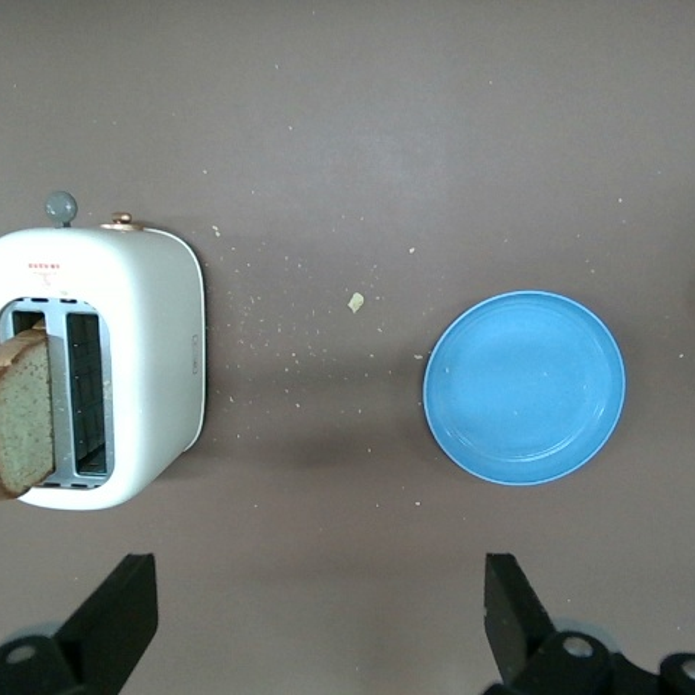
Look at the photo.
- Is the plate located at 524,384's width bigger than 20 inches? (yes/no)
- No.
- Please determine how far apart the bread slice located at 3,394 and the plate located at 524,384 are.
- 17.9 inches.
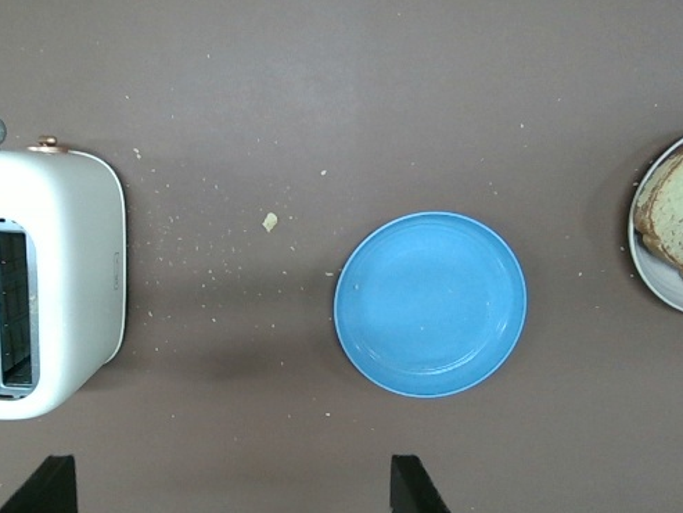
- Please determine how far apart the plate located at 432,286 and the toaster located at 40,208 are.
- 15.4 inches.
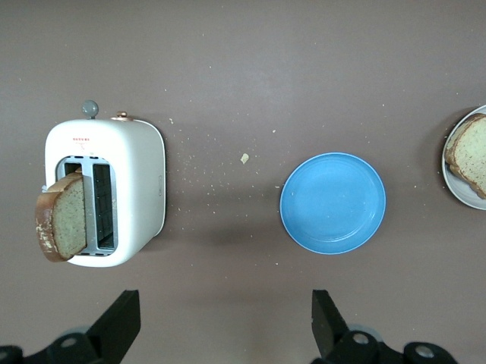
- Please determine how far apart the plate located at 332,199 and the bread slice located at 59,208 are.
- 17.8 inches.
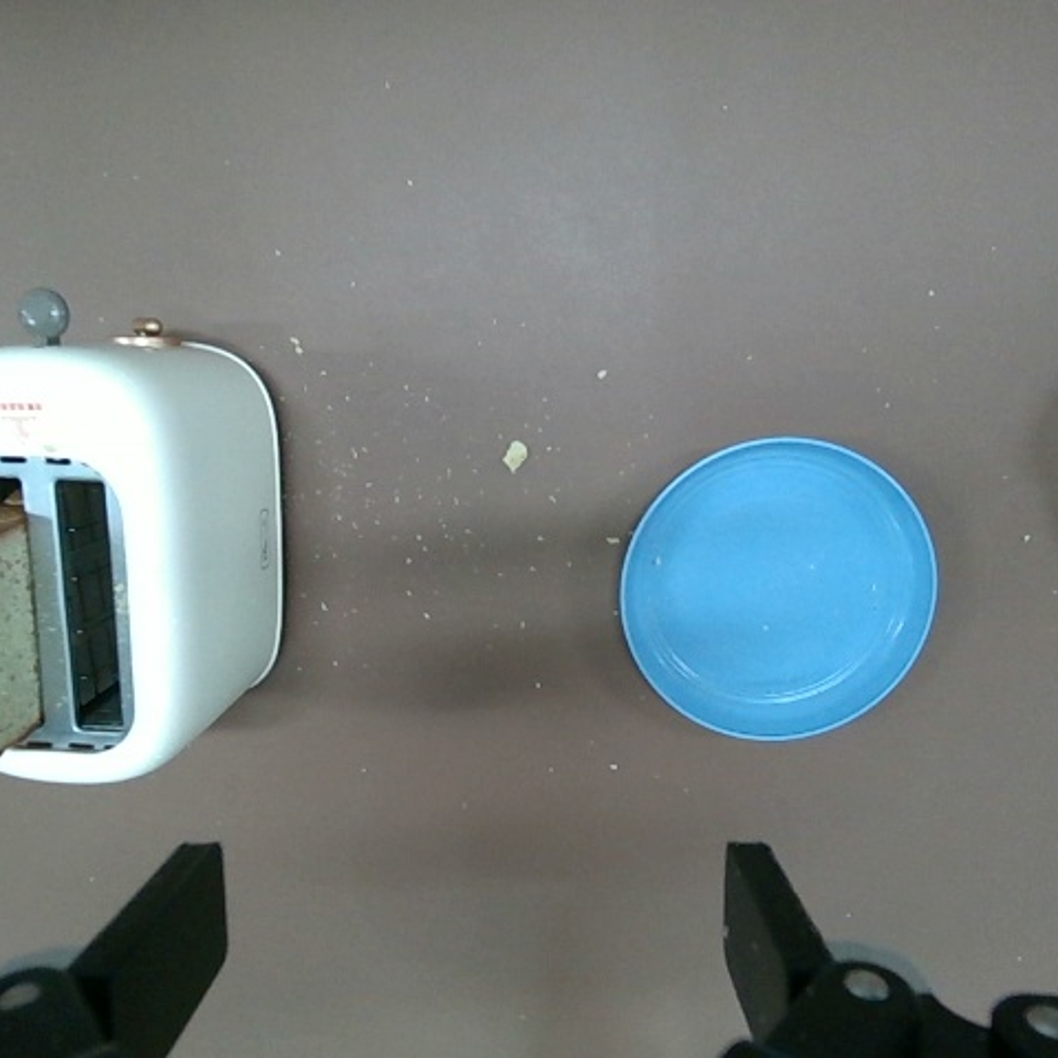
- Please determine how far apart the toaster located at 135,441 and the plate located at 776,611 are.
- 15.5 inches.
